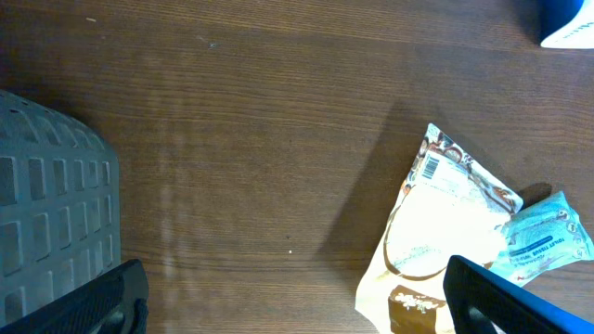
If you guide a person facing the camera toward the grey crate at 58,160 by clock directions, with 12 straight ahead, is it closer to 3 o'clock or 9 o'clock?
3 o'clock
From the camera's view, which way should the gripper move to get away from the barcode label at 432,163: left or right?
left
